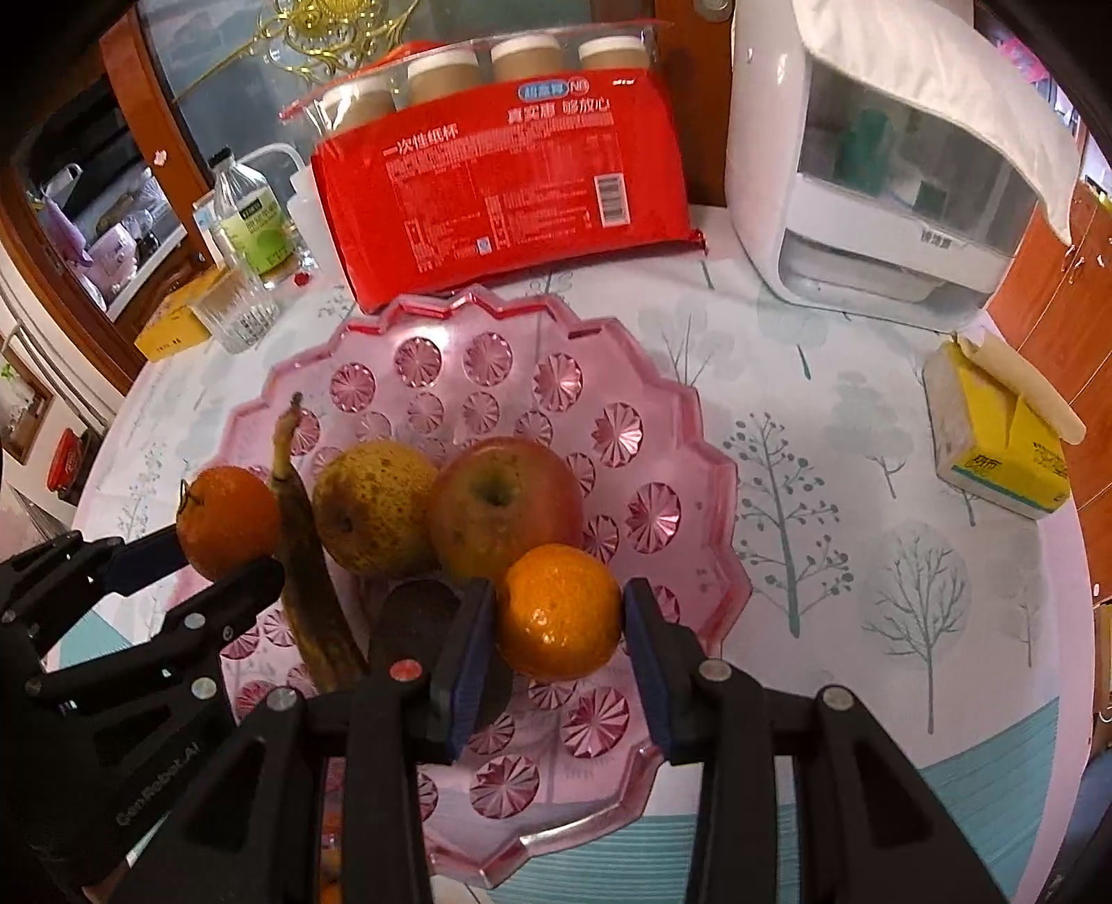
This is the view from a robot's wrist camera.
Starting from the centre of the picture, which direction leads toward the cloth at x=816, y=403, left or right?
=> Right
When adding a border on one side to centre the cloth at x=816, y=403, which side is left without a border, left or right?
=> Left
